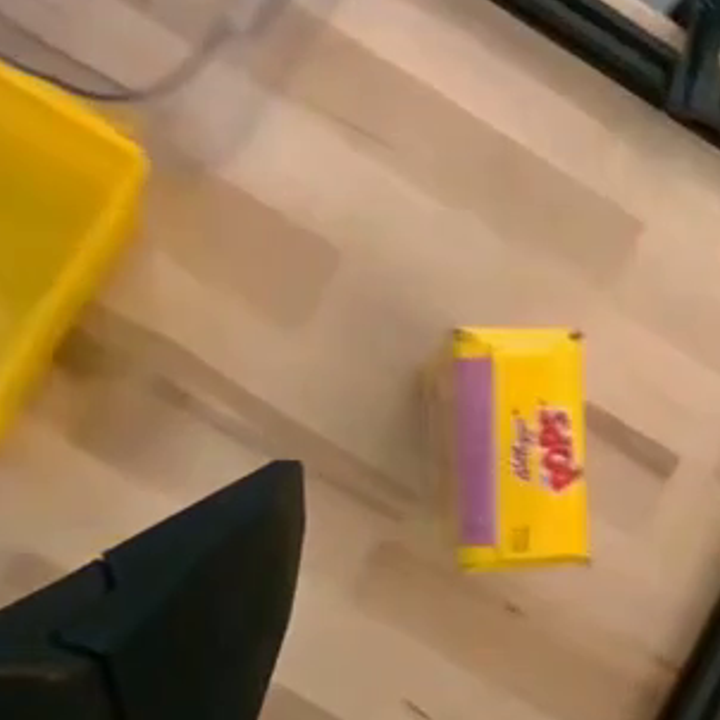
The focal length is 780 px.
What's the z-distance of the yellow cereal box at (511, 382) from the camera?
About 22.6 cm
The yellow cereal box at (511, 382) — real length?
About 6.8 cm
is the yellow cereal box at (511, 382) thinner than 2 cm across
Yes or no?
No
